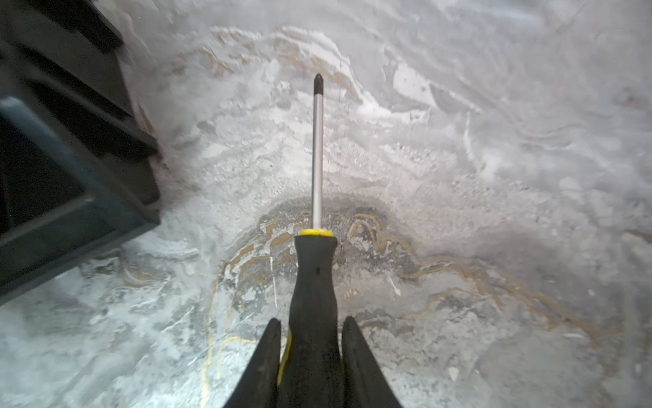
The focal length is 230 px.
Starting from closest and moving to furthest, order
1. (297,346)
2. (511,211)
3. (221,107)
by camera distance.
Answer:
(297,346)
(511,211)
(221,107)

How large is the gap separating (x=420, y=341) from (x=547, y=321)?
2.71 inches

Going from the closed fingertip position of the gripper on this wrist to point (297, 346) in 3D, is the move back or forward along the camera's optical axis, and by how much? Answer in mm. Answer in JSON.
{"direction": "back", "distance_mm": 20}

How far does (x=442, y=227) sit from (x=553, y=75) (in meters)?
0.123

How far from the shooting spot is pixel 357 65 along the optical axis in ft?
0.525

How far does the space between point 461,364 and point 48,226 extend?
21.6 cm

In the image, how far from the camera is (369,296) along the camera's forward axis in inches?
5.17

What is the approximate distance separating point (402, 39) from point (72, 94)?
191 mm

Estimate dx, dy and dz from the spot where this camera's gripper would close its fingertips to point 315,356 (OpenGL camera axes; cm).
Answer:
(0.3, 0.4, 2.3)

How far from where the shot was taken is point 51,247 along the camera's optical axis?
0.363 feet

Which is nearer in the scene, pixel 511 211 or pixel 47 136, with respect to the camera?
pixel 47 136

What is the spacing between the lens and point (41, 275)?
0.381 feet

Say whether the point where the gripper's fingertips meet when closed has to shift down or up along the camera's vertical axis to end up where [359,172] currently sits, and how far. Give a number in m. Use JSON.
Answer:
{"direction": "up", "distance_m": 0.067}

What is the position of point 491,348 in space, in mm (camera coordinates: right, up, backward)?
(98, -75, -123)

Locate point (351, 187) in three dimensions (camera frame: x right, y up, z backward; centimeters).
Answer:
(2.6, 0.7, -14.4)

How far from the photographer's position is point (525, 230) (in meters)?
0.133

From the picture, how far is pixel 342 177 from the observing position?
14.6 cm

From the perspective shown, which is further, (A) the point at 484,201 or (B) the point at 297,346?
(A) the point at 484,201

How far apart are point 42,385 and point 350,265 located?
194 millimetres

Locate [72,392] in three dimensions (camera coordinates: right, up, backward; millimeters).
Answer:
(-138, -105, -132)

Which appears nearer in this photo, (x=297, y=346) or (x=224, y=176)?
(x=297, y=346)

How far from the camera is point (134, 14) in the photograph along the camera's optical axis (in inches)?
7.16

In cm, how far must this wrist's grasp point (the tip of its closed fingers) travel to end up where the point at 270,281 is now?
4.8

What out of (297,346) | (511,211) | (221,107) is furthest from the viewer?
(221,107)

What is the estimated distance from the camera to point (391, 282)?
0.433 feet

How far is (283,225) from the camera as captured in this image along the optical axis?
5.60 inches

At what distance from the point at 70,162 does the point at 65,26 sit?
0.105m
